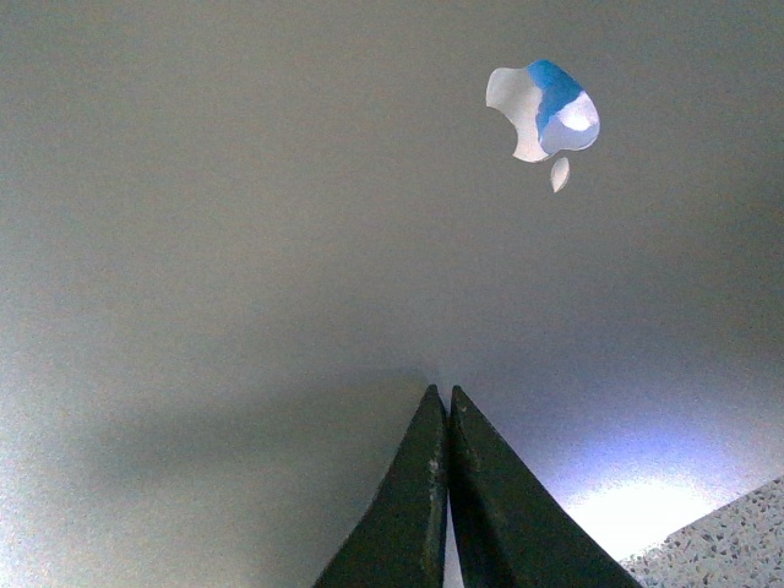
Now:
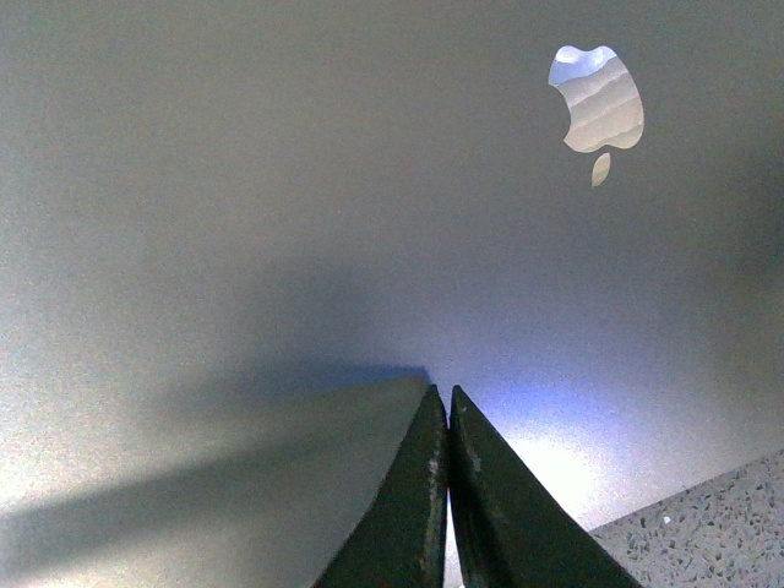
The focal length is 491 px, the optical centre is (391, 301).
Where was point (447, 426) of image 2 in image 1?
on the gripper
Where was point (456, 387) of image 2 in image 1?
on the gripper
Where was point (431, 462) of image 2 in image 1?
on the gripper
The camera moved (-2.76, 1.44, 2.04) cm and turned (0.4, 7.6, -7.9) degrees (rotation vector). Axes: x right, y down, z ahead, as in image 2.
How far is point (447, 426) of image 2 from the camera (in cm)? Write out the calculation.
In image 1: it moves with the camera, so can't triangulate
Estimated depth ≈ 8.4 cm
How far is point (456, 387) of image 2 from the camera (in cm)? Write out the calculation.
In image 1: it moves with the camera, so can't triangulate
Estimated depth ≈ 9.4 cm
